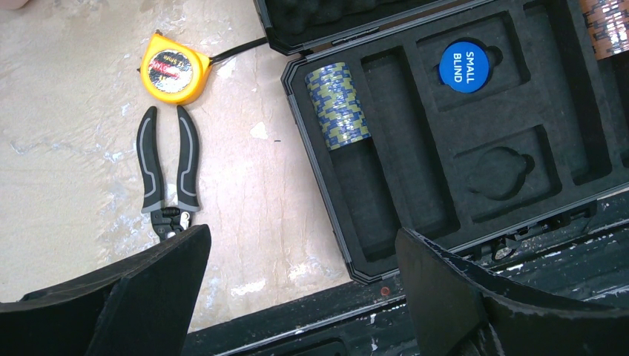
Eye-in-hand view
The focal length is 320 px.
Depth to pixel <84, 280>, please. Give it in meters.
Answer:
0.083 meters
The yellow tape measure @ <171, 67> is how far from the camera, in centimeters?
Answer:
29.8 centimeters
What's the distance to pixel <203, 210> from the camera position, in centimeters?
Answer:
32.8 centimeters
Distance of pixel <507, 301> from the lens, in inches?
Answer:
2.6 inches
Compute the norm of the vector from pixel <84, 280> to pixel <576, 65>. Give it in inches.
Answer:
15.6 inches
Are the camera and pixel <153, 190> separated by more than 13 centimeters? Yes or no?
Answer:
yes
